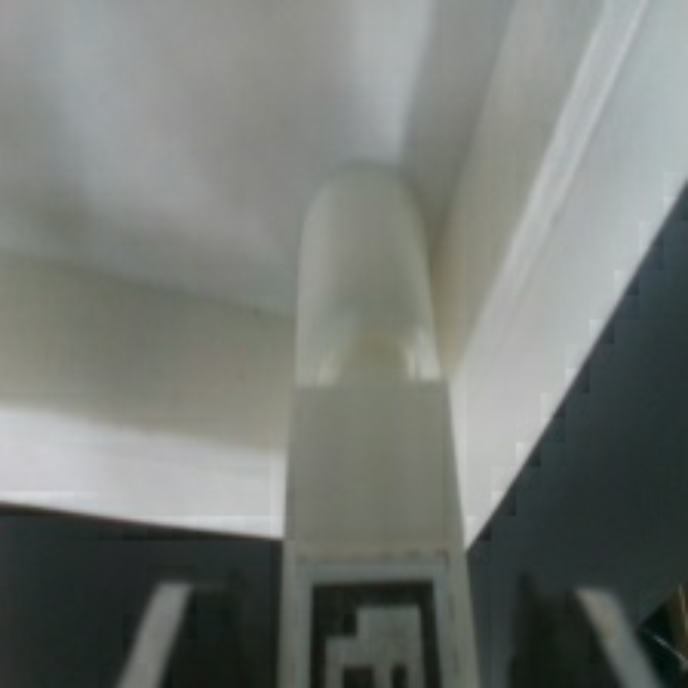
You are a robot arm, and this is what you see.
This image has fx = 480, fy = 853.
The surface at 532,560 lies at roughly 22.5 cm from the camera.
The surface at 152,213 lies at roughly 11.8 cm from the camera.
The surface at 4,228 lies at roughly 11.8 cm from the camera.
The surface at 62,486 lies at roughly 12.4 cm from the camera.
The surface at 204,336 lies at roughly 12.7 cm from the camera.
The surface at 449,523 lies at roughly 7.0 cm from the camera.
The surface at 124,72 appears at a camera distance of 10.1 cm.
